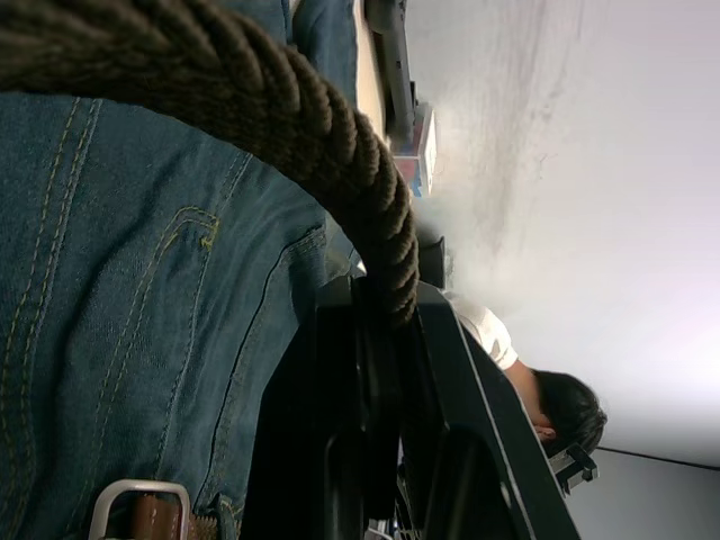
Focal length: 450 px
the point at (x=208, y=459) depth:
222 mm
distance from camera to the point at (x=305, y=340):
71 mm
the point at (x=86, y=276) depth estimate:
149 mm
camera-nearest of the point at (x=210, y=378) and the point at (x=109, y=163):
the point at (x=109, y=163)
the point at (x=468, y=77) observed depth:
681 mm
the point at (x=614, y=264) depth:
1004 mm
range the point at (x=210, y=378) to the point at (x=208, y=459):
42 mm
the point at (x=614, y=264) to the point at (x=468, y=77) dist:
599 mm
